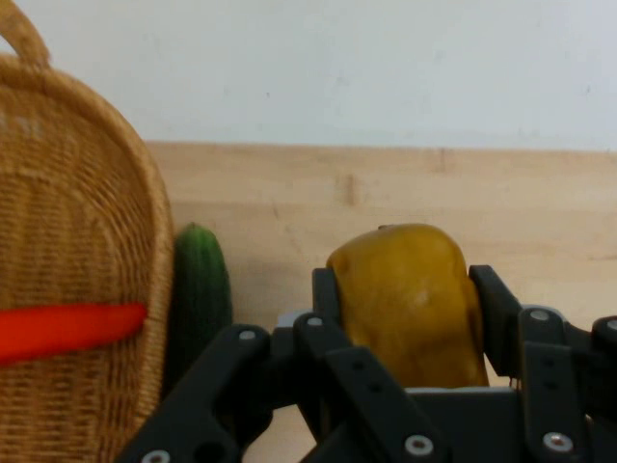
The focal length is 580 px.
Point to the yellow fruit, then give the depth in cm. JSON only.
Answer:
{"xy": [410, 303], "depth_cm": 16.6}

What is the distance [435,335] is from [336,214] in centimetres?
22.6

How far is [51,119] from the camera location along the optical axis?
36.3 centimetres

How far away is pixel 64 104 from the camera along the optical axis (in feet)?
1.13

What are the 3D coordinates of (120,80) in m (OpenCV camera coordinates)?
(-0.142, -0.113, 0.442)

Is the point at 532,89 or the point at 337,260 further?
the point at 532,89

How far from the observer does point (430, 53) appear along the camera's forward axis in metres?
0.44

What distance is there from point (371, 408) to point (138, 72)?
39.8 cm

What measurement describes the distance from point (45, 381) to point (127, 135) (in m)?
0.15

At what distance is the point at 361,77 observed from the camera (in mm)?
437

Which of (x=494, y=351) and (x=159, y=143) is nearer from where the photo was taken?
(x=494, y=351)

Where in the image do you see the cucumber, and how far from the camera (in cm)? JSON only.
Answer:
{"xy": [198, 294], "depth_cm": 32.3}

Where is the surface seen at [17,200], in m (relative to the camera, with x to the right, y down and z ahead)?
(-0.185, -0.019, 0.375)

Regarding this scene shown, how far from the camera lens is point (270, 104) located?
1.424 ft

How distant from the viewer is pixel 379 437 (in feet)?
0.31

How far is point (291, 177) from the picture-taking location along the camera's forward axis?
1.298 ft

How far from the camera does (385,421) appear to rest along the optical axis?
98mm

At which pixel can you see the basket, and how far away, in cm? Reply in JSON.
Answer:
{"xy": [67, 251], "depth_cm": 36.4}

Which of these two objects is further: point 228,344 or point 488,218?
point 488,218

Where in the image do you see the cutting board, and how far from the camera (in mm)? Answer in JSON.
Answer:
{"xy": [386, 204], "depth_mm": 390}

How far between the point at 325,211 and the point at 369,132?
0.08 m
